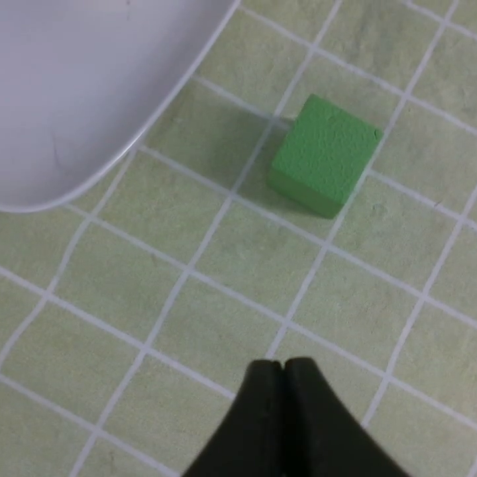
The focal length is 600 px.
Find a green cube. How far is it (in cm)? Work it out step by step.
Location: (323, 154)
Endpoints: (297, 203), (348, 113)
Size in pixels = √((348 - 297)² + (203 - 113)²) = 103 px
Physical size ≈ 4.4 cm
Distance = focal length · physical size / size in pixels = 600 · 4.4 / 103 = 25.6 cm
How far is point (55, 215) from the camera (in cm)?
26.8
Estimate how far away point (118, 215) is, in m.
0.269
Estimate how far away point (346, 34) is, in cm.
28.7
